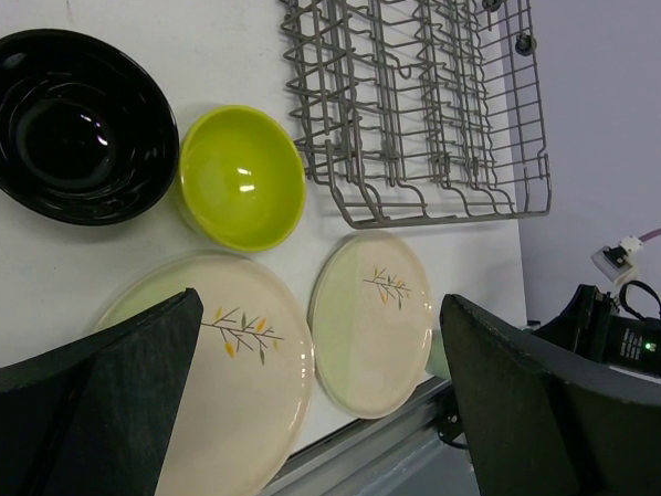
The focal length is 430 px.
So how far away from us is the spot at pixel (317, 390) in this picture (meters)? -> 0.443 m.
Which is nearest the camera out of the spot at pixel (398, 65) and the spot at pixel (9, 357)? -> The spot at pixel (9, 357).
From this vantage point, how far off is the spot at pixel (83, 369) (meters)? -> 0.084 m.
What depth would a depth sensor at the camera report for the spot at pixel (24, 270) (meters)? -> 0.276 m.
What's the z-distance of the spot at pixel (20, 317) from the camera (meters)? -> 0.273 m.
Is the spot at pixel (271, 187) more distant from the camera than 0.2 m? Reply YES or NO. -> YES.
